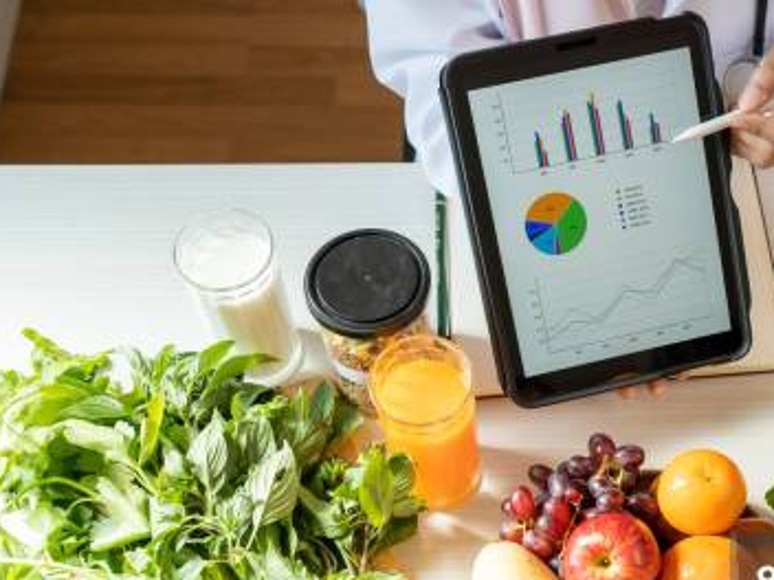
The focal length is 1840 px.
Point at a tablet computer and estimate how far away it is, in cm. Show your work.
Location: (596, 205)
Opposite edges: (570, 34), (627, 381)
Apparent size = sqrt((627 - 570)^2 + (381 - 34)^2) = 352 px
True size ≈ 24.7 cm
Distance from the camera = focal length * true size / apparent size = 1840 * 24.7 / 352 = 129.1 cm
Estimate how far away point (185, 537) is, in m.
1.22
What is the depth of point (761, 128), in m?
1.32
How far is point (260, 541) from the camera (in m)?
1.23
